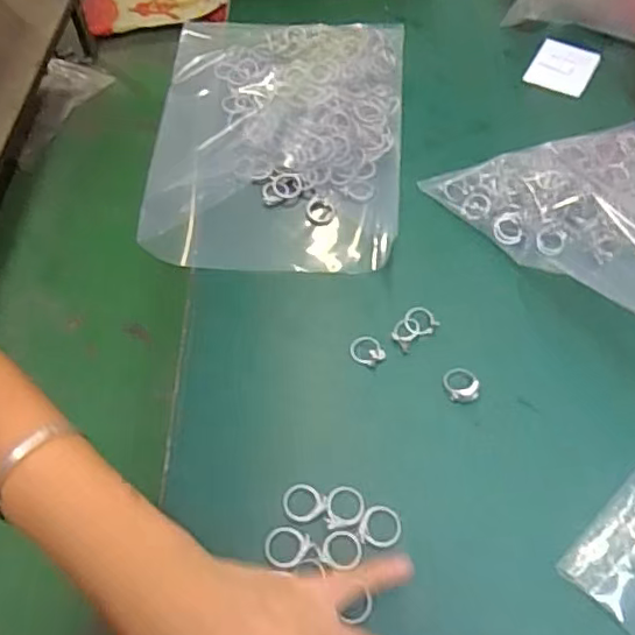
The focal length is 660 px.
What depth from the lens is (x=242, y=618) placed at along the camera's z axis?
1.051ft

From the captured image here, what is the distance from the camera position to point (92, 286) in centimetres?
134.5

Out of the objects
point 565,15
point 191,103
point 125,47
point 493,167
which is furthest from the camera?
point 125,47

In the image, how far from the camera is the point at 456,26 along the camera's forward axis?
0.660 metres

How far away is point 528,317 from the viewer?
465 mm

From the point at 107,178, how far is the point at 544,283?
1311mm

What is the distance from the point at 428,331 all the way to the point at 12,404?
0.868 ft

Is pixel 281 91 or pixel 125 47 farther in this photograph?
pixel 125 47

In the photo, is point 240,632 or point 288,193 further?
point 288,193

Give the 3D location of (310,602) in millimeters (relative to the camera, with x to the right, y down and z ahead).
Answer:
(-4, 134, 338)

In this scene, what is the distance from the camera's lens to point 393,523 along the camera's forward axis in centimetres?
39.8

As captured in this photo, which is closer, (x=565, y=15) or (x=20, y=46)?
(x=565, y=15)

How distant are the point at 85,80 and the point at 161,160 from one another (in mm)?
1411

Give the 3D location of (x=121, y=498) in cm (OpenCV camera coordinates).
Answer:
(-10.2, 9.1, 35.5)

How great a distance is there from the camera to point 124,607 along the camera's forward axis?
1.079 ft

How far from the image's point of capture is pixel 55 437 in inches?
14.42

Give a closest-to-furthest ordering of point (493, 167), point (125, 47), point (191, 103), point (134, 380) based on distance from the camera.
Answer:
point (493, 167) < point (191, 103) < point (134, 380) < point (125, 47)

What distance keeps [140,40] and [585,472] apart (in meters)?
1.684

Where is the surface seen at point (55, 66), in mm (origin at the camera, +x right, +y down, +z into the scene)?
(-750, -715, 1774)

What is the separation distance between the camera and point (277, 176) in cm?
52.9

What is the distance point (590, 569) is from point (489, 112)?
385 mm

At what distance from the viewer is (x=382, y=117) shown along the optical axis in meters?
0.552

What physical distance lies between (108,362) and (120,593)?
3.323 feet
